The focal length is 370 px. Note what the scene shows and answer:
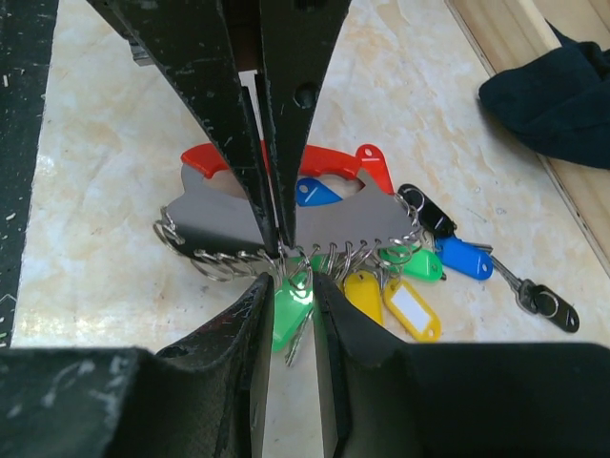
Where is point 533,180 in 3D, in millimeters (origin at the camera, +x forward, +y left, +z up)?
(314, -194, 43)

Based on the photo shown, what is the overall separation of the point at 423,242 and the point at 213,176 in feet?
0.482

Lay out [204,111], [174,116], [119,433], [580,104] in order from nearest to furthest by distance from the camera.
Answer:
[119,433], [204,111], [174,116], [580,104]

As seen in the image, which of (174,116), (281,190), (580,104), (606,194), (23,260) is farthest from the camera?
(606,194)

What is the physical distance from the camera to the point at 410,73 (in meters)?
0.305

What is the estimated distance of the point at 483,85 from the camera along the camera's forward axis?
0.310 meters

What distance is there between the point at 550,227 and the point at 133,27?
1.085 feet

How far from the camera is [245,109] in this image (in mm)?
109

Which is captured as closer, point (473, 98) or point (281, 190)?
point (281, 190)

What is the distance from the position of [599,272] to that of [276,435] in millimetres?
294

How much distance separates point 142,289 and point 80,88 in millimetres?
122

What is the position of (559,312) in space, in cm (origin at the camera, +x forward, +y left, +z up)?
(27.2, -18.7, -5.9)

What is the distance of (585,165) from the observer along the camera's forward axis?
0.911 feet

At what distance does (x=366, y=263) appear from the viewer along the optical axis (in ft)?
0.703

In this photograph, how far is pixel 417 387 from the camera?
1.34 inches

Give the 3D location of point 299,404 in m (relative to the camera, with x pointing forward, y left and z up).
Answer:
(0.199, 0.003, -0.092)

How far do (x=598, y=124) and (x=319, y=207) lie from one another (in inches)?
8.52

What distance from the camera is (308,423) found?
19.8 centimetres

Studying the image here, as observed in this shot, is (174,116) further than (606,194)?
No

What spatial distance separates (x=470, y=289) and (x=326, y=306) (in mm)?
185

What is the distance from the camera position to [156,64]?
0.090 metres

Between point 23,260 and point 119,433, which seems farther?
point 23,260

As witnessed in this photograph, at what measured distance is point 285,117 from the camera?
0.374ft
